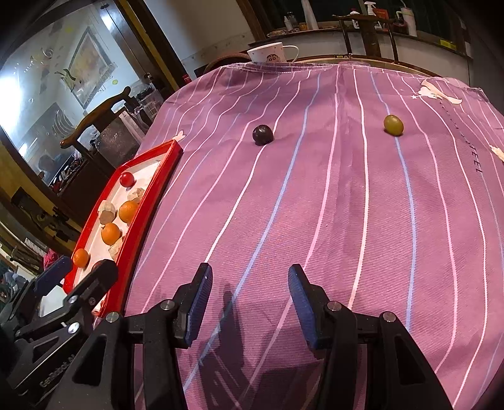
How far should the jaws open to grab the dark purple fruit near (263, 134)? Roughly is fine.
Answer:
3 cm
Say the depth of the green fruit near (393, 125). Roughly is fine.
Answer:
17 cm
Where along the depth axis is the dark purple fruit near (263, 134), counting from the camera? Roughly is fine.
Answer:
23 cm
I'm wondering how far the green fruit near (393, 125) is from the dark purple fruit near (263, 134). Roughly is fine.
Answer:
17 cm
